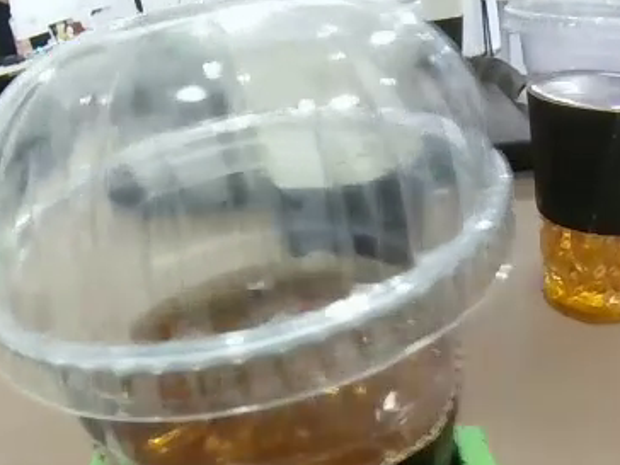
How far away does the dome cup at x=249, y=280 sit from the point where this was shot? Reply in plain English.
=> The distance between the lens and the dome cup at x=249, y=280 is 7.5 centimetres.
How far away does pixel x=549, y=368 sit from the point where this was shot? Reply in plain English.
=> The distance between the lens and pixel x=549, y=368 is 25.9 centimetres.
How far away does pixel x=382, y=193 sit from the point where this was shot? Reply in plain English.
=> The distance between the lens and pixel x=382, y=193 is 7.8 centimetres.
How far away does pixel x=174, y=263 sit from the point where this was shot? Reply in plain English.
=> The distance between the lens and pixel x=174, y=263 is 7.5 centimetres.
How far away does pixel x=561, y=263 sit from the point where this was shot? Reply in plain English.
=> The distance between the lens and pixel x=561, y=263 is 27.9 centimetres.
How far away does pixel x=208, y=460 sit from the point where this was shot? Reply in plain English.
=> The distance between the lens and pixel x=208, y=460 is 8.3 centimetres.
